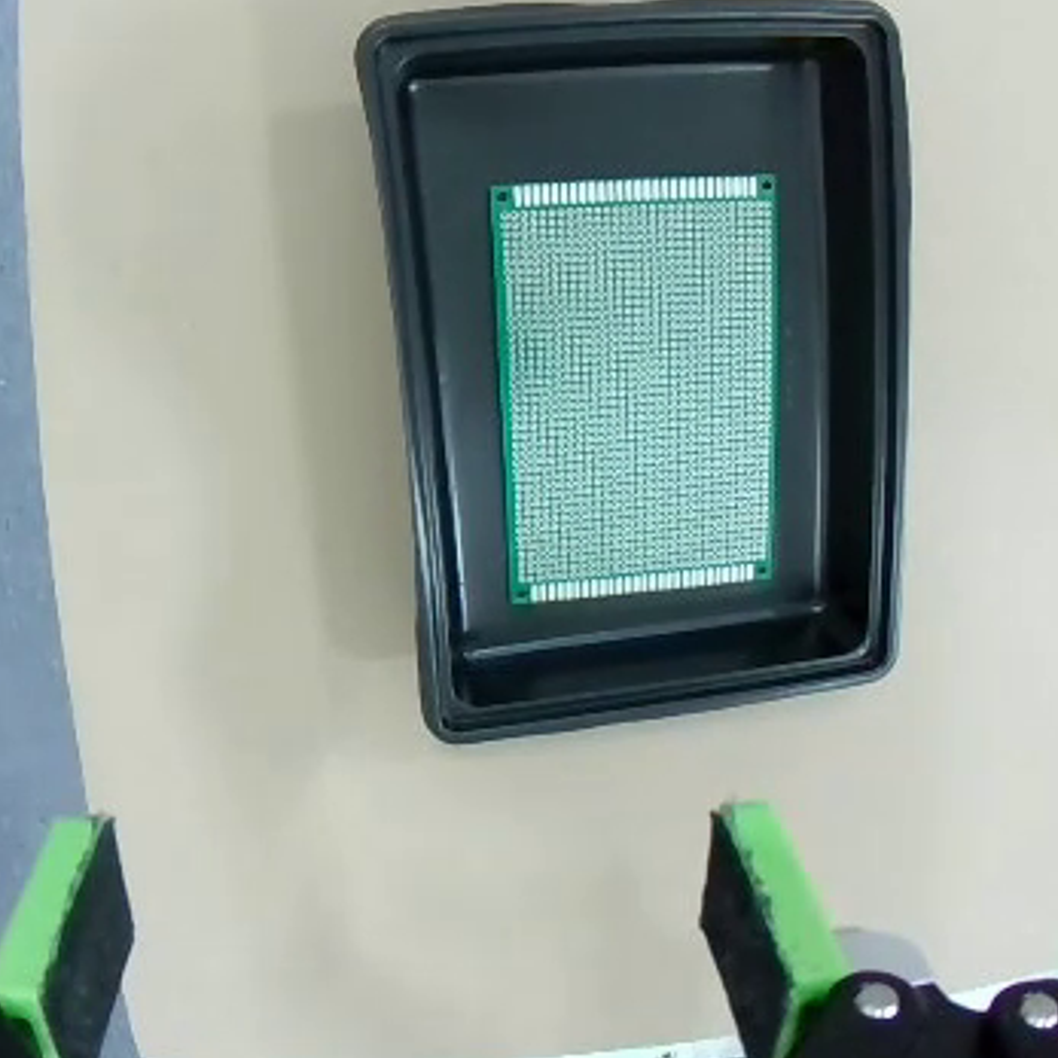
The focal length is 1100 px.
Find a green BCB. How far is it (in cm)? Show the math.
Pixel: (635, 388)
Edge pixels: (633, 181), (646, 592)
Apparent size = √((646 − 633)² + (592 − 181)²) = 411 px
Real size ≈ 11.9 cm
Distance from the camera = focal length × real size ÷ apparent size = 1100 × 11.9 ÷ 411 = 31.8 cm
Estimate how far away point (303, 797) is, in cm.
33.7
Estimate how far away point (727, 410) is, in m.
0.30
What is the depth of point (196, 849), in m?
0.34
